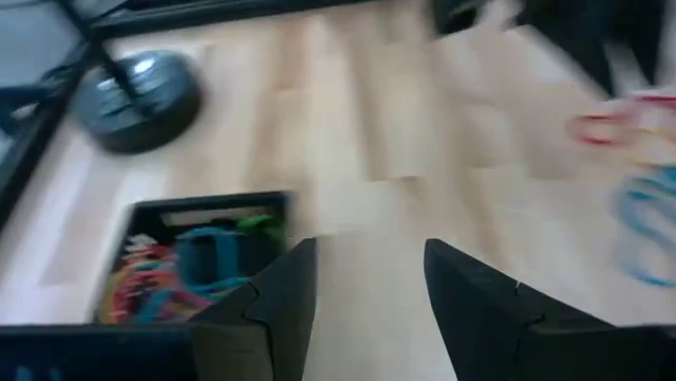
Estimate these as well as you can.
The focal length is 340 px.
Depth reading at point column 128, row 248? [millimeters] Answer in a sentence.
Answer:
Relative to the camera, point column 128, row 248 sits at a depth of 218 millimeters.
How far into the scene is point column 177, row 293, counting from the camera? [millimeters] Answer in a sentence.
Answer:
In this image, the depth of point column 177, row 293 is roughly 190 millimeters.
Depth estimate for point column 137, row 304, please. [millimeters] Answer in a sentence.
Answer:
The distance from the camera to point column 137, row 304 is 194 millimeters.
Which has more distance from the camera: point column 299, row 251 or point column 568, row 120? Answer in a sentence.
Answer:
Out of point column 568, row 120 and point column 299, row 251, the one further from the camera is point column 568, row 120.
Which one is farther, camera-wise: point column 182, row 133 or point column 79, row 50? Answer in a sentence.
Answer:
Of point column 182, row 133 and point column 79, row 50, the more remote from the camera is point column 79, row 50.
